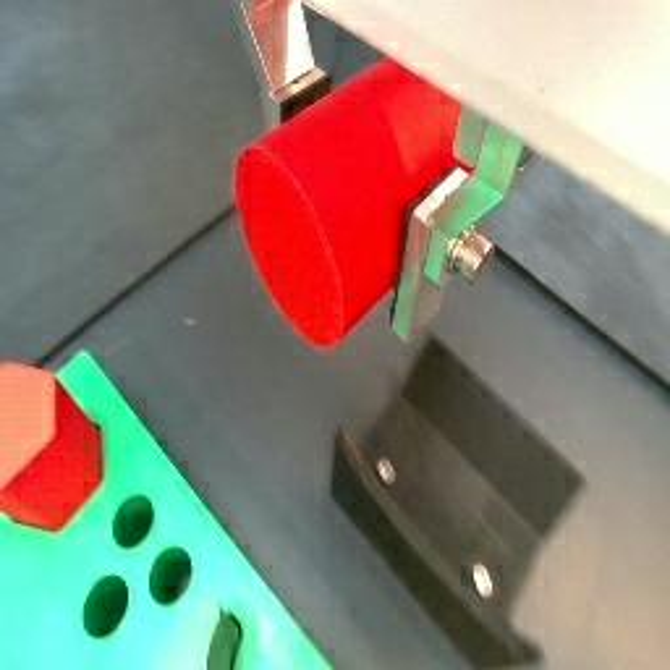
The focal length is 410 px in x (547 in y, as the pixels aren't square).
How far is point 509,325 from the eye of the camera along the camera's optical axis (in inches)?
13.54

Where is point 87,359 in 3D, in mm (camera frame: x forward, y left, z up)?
(260, 153, -11)

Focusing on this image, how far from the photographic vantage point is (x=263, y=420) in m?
0.30

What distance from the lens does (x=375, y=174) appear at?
0.385 feet

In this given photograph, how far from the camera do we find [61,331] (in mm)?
314

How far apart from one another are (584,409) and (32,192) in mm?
432

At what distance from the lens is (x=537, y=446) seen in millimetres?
261

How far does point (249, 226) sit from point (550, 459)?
0.22 metres

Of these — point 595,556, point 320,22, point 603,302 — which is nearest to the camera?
point 595,556

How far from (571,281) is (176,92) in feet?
1.16

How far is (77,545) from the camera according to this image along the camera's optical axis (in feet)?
0.70

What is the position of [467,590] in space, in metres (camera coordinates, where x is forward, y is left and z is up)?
(0.202, -0.070, -0.094)

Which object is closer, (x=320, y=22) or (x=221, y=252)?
(x=221, y=252)

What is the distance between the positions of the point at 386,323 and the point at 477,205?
23.4 cm

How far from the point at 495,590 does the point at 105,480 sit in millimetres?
235

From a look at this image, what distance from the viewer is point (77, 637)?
7.69 inches

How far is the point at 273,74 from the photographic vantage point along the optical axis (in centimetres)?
13.6

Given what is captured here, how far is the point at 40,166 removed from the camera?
0.30 m

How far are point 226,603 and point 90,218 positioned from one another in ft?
0.81

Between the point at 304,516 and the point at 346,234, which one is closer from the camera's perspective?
the point at 346,234

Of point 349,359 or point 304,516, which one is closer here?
point 304,516

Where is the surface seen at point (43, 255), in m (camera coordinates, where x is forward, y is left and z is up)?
(0.304, 0.213, 0.047)

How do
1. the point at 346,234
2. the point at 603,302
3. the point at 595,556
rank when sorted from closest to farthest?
the point at 346,234 < the point at 595,556 < the point at 603,302
